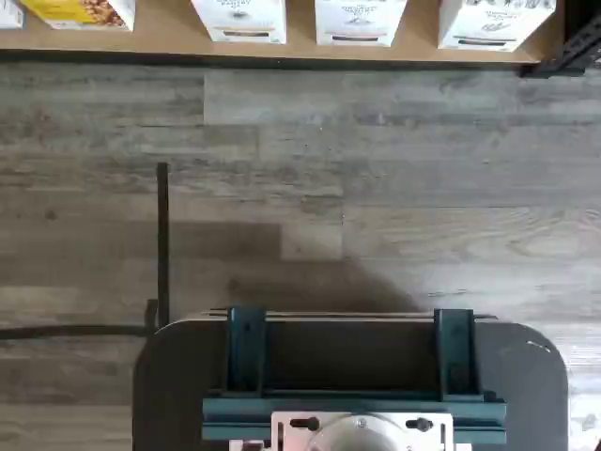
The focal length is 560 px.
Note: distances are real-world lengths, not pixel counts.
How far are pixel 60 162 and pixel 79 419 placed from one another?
1.494 feet

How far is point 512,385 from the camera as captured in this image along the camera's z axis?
65.9 centimetres

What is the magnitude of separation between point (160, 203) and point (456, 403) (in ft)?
2.08

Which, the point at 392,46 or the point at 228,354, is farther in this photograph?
the point at 392,46

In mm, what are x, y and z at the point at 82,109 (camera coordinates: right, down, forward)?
(-398, -222, 1002)

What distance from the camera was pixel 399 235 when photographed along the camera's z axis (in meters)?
0.99

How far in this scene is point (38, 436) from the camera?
1.01 metres

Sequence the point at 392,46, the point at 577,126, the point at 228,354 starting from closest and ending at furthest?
the point at 228,354
the point at 392,46
the point at 577,126

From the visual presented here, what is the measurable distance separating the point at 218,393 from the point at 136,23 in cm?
63.4

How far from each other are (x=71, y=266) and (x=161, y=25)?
0.44m

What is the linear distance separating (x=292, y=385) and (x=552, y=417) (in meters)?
0.30

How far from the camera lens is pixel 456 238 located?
0.98 m

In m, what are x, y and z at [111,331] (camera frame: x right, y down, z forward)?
(-0.349, 0.168, 1.006)

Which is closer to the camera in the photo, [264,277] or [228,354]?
[228,354]

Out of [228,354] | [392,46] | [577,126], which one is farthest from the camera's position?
[577,126]

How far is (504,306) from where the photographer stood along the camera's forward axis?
98.3cm

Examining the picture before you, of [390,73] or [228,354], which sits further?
[390,73]

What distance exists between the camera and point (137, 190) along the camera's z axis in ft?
3.29

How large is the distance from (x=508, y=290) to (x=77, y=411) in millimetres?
785

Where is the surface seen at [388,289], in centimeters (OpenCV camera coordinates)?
(13.9, 9.4, 98.7)

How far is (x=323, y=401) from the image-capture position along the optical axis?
1.865 feet

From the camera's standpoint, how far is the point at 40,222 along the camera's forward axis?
1.01 metres

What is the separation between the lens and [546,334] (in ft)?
3.23
